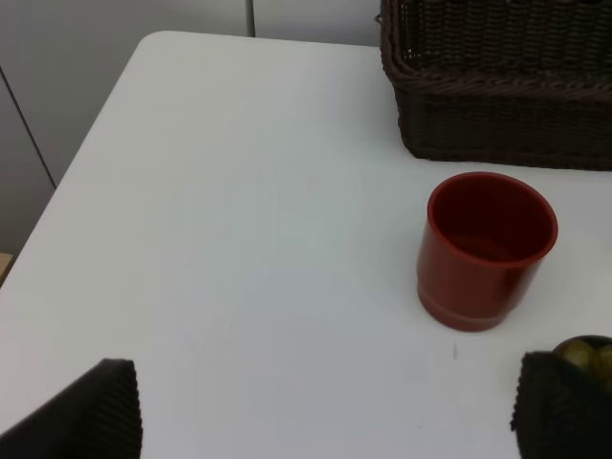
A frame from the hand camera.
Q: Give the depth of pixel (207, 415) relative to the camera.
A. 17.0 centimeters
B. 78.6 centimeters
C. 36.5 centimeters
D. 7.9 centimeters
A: C
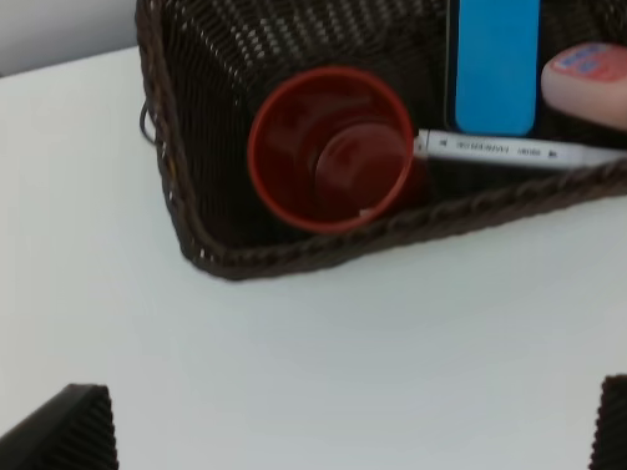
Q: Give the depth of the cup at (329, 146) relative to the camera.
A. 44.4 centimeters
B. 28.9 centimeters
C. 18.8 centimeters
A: A
